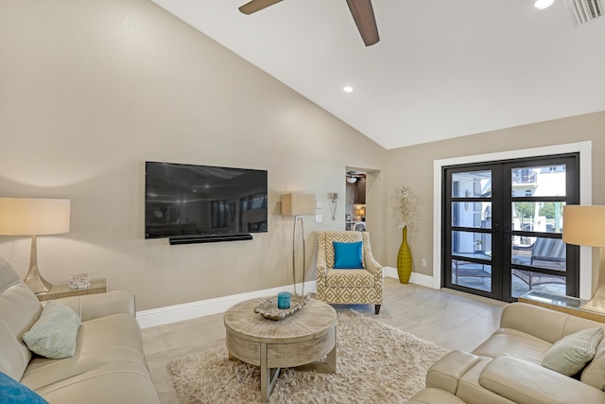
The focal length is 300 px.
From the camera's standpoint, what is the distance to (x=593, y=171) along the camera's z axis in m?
3.37

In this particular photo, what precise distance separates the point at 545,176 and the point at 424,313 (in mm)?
2302

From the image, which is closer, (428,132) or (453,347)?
(453,347)

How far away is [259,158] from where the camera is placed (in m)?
4.09

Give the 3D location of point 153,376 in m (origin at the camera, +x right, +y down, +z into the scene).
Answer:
(-1.16, 1.35, 2.36)

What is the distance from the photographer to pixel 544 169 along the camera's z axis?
3.84 meters

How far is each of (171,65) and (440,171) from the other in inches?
161

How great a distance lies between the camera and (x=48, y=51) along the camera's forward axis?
285cm

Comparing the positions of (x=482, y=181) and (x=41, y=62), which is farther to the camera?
(x=482, y=181)

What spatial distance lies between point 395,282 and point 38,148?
508 cm

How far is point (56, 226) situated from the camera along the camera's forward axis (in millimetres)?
2498

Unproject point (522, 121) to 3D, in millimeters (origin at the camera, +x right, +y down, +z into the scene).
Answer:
(2784, -1018, 3844)

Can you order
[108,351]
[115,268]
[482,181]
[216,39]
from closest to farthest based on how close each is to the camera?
[108,351]
[115,268]
[216,39]
[482,181]

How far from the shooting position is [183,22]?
11.7 feet

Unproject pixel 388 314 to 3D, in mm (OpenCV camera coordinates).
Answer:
(1044, 1373, 3703)

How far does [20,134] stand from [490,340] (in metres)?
4.16

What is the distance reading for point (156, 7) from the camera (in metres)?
3.40

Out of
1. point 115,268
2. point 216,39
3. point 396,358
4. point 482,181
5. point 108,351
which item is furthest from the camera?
point 482,181

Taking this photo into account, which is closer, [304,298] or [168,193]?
[304,298]

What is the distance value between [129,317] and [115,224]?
1.29 m

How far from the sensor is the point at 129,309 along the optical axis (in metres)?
2.38

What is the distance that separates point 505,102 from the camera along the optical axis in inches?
142

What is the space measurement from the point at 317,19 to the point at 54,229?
10.1 ft
